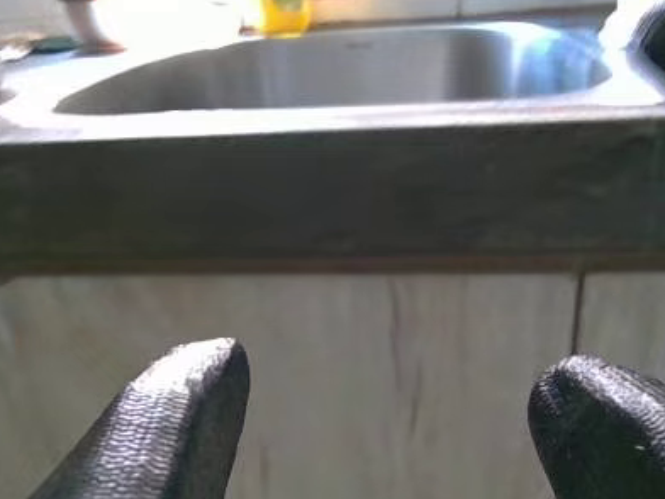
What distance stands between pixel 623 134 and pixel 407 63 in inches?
21.07

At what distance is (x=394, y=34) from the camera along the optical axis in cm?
84.6

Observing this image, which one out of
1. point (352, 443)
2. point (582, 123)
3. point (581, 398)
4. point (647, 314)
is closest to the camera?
point (581, 398)

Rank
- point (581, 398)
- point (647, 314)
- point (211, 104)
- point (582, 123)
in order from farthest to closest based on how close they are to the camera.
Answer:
point (211, 104)
point (647, 314)
point (582, 123)
point (581, 398)

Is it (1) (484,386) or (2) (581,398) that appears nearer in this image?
(2) (581,398)

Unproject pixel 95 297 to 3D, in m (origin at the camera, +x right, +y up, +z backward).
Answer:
(-0.161, -0.033, -0.468)

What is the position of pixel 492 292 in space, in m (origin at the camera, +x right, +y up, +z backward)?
(0.096, -0.027, -0.413)

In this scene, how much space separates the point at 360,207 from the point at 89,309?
0.213m

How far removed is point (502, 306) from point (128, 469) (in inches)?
14.68

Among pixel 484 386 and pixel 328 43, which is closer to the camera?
pixel 484 386

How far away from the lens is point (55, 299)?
475 millimetres

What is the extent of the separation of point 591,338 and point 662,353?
44 millimetres

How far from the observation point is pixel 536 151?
1.165 ft

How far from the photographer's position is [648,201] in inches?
14.04

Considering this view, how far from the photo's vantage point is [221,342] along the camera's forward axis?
3.82 inches

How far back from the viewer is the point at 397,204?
15.07 inches

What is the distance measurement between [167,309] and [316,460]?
15.7 cm

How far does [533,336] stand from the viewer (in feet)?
1.386

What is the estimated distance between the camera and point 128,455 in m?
0.066

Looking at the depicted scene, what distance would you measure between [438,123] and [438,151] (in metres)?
0.015

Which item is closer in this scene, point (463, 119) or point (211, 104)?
point (463, 119)

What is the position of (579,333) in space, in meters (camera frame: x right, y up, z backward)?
(0.151, -0.052, -0.416)

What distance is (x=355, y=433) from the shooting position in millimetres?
482
